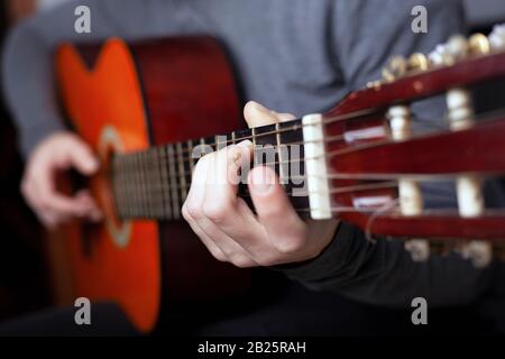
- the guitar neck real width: 6.1 cm
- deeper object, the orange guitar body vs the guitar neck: the orange guitar body
